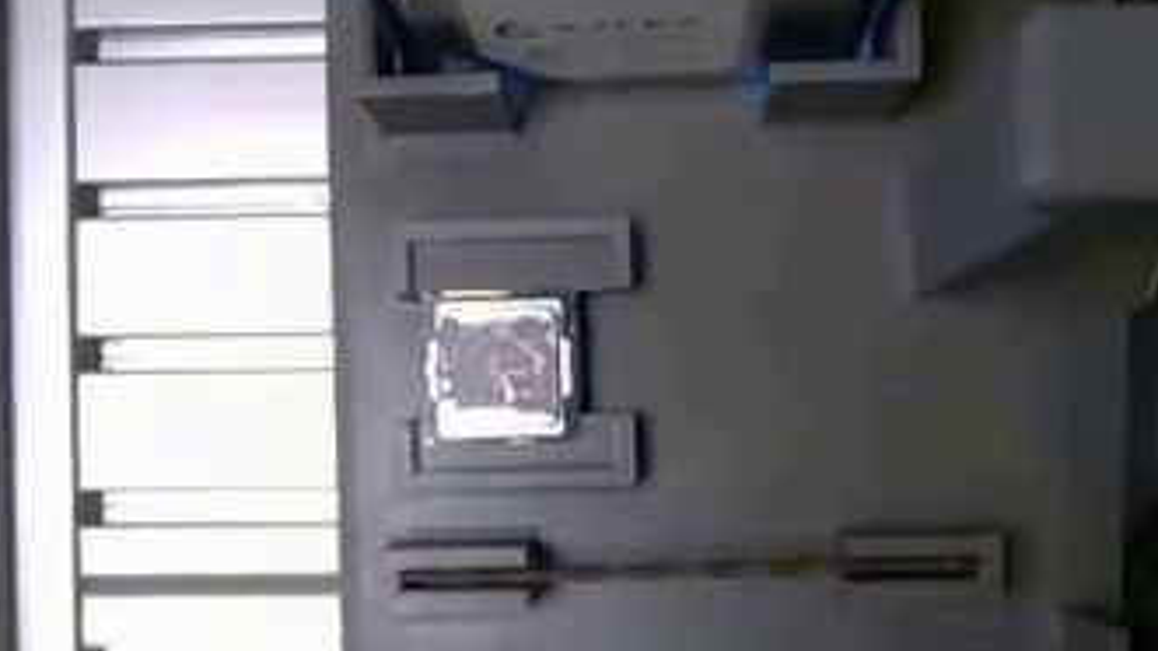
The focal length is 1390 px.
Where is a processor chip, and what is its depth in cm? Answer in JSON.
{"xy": [498, 362], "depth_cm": 33.1}
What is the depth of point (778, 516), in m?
0.340
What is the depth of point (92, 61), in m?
0.353
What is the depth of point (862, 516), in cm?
33.9
